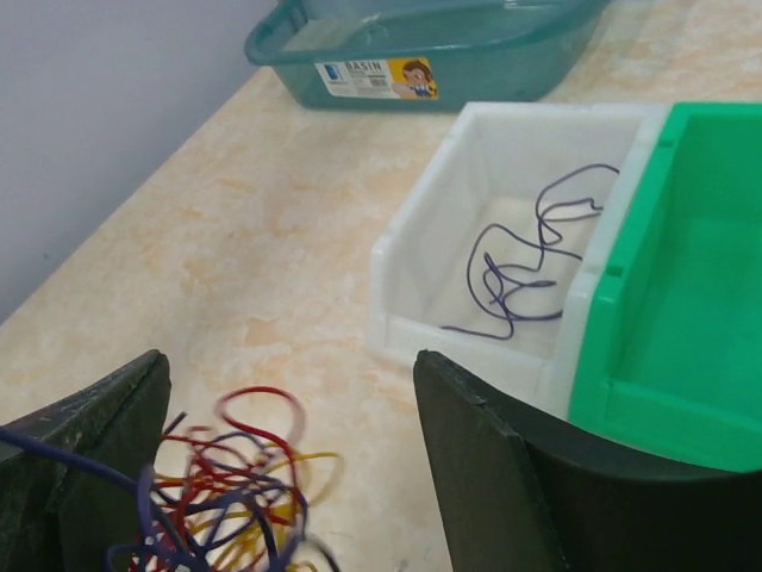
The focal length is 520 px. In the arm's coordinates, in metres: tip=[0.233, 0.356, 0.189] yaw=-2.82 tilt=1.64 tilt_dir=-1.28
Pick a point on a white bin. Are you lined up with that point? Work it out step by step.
White bin: pixel (517, 145)
Going straight down, the gripper lands at: (430, 550)
Offset right in the image ~ 0.112 m
Offset up in the image ~ 0.223 m
Image right, in the arm's axes = (cos(yaw), sin(yaw)) = (cos(-2.82), sin(-2.82)) = (-0.949, -0.316)
Image up, in the arm's axes = (-sin(yaw), cos(yaw)) = (0.316, -0.949)
Move = offset right * image right + offset up * image up = 0.112 * (-0.949, -0.316) + 0.223 * (0.316, -0.949) = (-0.036, -0.247) m
Target = tip + move = (0.233, 0.356) + (-0.036, -0.247) = (0.197, 0.109) m
Length of the move = sqrt((-0.036)**2 + (-0.247)**2) = 0.250 m
Lined up (within 0.02 m)? 0.250 >= 0.02, so no
